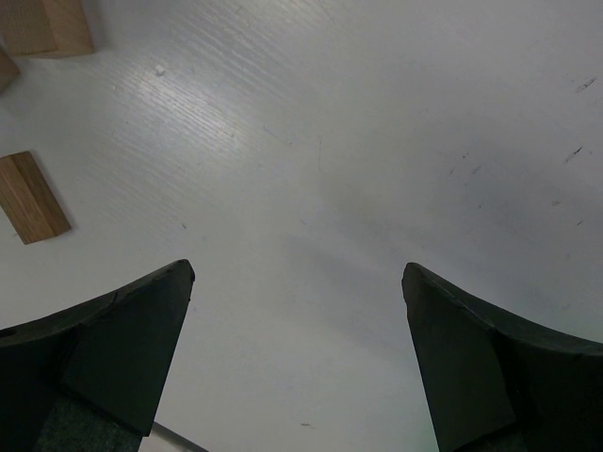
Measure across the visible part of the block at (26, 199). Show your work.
Actual size: about 5.8 cm
Opposite edges: (3, 157), (47, 237)
Size in the image = sqrt((47 - 3)^2 + (237 - 157)^2) = 91 px
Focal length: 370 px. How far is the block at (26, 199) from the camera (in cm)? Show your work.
Depth = focal length * actual size / size in the image = 370 * 5.8 / 91 = 23.6 cm
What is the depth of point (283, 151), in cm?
22.4
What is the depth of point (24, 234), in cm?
25.6
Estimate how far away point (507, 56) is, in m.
0.188
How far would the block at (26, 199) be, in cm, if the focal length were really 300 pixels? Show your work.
Depth = focal length * actual size / size in the image = 300 * 5.8 / 91 = 19.1 cm
